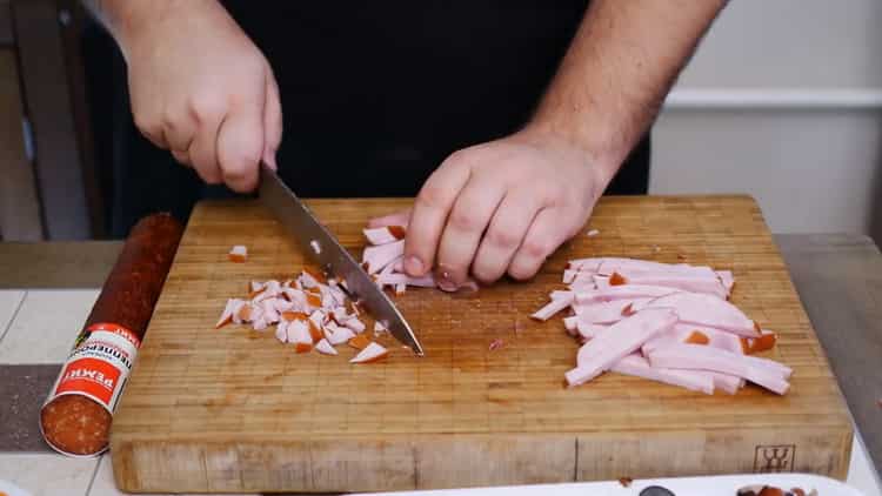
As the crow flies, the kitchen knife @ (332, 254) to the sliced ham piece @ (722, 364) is 0.26 m.
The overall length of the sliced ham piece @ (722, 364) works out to 0.08 m.
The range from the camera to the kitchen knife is 1.02 m.
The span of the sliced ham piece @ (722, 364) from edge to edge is 0.01 m.
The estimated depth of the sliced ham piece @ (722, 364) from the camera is 0.91 m.
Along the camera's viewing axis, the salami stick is 0.97 m out.
